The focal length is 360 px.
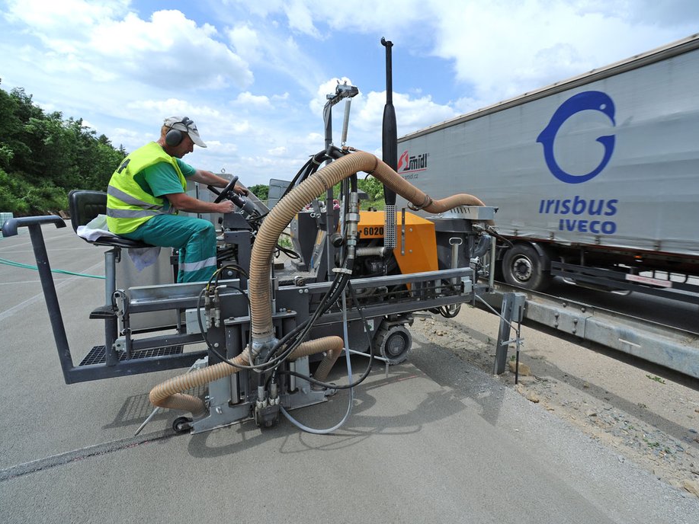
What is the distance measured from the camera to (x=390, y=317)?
3.78 meters

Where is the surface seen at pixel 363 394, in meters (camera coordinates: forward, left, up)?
(3.26, -0.12, -1.20)

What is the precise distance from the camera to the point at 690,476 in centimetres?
245

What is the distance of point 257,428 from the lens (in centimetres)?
271

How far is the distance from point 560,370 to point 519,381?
670mm

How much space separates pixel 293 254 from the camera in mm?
4485

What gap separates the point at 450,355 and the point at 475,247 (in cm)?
128

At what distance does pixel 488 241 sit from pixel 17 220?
382cm

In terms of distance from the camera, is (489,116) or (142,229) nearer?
(142,229)

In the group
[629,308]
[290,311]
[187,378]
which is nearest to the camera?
[187,378]

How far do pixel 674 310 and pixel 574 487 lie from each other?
5.92m

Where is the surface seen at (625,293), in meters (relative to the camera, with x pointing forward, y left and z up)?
(6.38, -4.74, -0.55)

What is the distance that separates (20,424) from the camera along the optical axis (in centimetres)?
272

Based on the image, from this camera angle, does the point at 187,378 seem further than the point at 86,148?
No

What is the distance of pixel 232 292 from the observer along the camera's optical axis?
2.58 meters

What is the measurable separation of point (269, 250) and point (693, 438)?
11.6 ft

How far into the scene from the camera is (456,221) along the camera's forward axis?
3825 millimetres

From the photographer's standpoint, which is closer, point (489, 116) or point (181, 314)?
point (181, 314)

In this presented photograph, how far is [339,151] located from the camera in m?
2.69

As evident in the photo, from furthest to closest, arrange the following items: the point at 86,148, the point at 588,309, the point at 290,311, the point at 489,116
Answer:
the point at 86,148, the point at 489,116, the point at 588,309, the point at 290,311

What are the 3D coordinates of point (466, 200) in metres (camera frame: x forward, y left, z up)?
(3.64, -1.16, 0.61)

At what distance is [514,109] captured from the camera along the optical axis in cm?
713

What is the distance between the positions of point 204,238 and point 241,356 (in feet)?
3.11
